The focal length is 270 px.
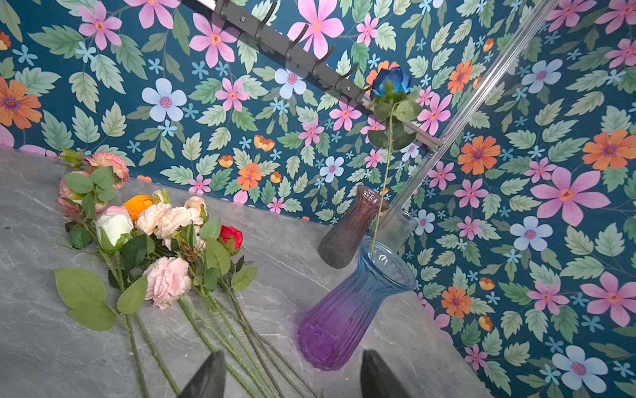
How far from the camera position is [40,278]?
12.97 inches

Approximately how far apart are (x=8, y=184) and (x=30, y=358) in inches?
12.34

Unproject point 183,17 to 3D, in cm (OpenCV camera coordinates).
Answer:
(-26.4, -33.1, 51.9)

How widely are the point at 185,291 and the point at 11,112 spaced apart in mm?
481

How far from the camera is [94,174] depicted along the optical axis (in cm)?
44.5

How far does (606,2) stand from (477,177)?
470 mm

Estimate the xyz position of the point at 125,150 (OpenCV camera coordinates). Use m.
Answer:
(-0.449, -0.105, 0.589)

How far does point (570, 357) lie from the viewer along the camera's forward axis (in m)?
0.655

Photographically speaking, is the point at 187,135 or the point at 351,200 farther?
the point at 351,200

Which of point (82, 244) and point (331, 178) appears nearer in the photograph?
point (82, 244)

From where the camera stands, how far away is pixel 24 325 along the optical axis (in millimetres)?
281

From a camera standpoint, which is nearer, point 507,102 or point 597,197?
point 597,197

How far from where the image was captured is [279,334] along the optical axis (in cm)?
47.7

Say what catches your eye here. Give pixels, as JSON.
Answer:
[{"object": "blue-to-purple glass vase", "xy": [346, 307]}]

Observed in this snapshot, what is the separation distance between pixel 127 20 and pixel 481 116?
995 mm

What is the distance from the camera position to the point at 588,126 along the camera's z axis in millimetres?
730

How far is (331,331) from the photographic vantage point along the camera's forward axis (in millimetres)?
441

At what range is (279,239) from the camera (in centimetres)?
71.8
